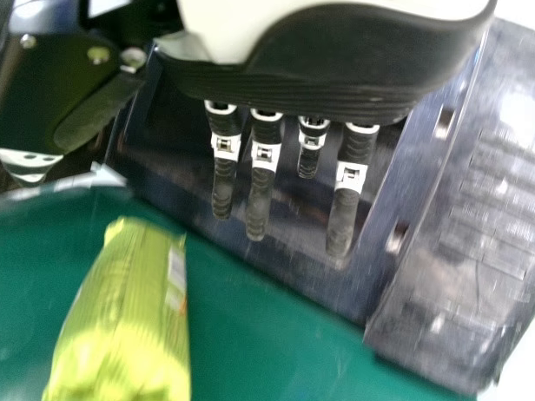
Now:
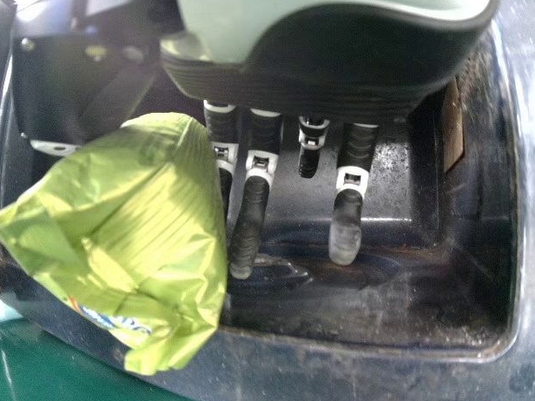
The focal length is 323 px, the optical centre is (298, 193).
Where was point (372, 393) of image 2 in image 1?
[294, 263]
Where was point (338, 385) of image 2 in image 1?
[284, 256]
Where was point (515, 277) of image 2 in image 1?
[355, 243]
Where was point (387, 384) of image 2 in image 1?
[300, 261]
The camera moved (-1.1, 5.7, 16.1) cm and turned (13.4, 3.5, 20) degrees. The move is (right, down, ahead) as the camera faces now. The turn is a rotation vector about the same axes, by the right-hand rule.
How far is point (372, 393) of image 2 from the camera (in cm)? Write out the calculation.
In image 1: (294, 263)
Lens distortion: too large to triangulate
Estimated depth ≈ 9.0 cm
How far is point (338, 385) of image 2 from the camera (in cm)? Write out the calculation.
In image 1: (284, 256)
Lens distortion: too large to triangulate
Estimated depth ≈ 9.4 cm
